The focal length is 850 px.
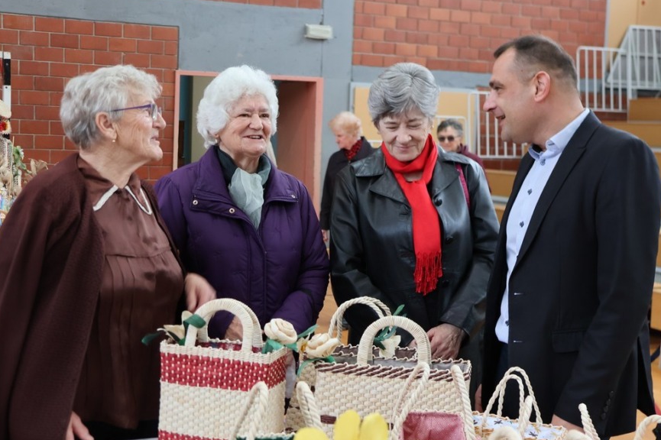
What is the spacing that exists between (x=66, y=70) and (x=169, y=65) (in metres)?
0.86

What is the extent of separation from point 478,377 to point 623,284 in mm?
776

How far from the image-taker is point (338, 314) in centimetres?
194

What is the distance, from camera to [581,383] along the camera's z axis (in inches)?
76.8

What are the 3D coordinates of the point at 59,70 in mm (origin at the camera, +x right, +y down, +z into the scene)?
(-2185, -1207, 6852)

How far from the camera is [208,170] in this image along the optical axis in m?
2.32

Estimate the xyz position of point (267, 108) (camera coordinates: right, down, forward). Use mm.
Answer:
(-177, -314, 2388)

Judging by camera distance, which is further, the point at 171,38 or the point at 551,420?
the point at 171,38

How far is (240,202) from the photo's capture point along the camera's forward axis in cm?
230

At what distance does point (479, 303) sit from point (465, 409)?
1074 mm

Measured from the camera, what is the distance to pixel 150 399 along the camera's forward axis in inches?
76.3

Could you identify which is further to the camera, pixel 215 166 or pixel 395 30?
pixel 395 30

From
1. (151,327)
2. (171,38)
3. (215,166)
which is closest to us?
(151,327)

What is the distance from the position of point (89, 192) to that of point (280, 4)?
19.8 ft

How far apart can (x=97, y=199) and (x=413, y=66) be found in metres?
1.02

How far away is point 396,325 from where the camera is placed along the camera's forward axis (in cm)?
173

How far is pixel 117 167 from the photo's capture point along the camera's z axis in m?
1.97

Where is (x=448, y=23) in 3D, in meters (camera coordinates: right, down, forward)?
(1.16, -1.93, 8.31)

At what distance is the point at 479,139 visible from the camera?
862 cm

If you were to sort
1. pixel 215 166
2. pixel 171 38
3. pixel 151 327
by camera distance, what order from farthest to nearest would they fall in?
pixel 171 38 → pixel 215 166 → pixel 151 327

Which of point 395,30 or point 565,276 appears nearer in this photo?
point 565,276

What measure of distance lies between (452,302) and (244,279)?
61cm

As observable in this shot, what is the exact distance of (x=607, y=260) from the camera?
1.94m
